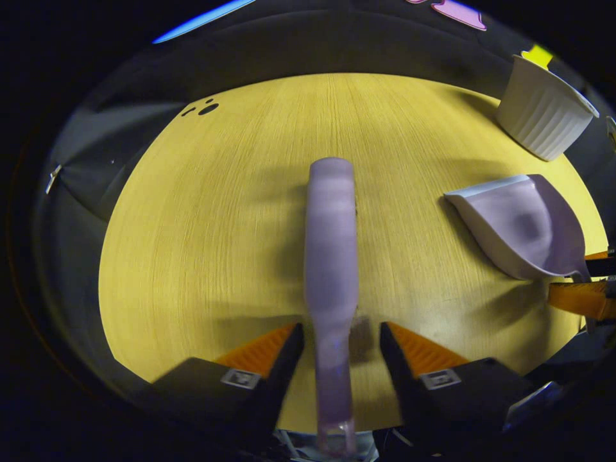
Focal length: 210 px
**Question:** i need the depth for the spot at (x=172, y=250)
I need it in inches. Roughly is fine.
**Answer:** Approximately 8 inches

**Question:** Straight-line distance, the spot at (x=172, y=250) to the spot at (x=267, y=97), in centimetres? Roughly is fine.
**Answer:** Approximately 37 centimetres

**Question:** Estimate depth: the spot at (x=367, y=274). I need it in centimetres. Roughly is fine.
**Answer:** Approximately 17 centimetres

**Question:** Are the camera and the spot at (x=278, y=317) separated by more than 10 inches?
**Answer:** No

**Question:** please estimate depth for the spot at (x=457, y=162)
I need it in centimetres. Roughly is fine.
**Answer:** Approximately 20 centimetres

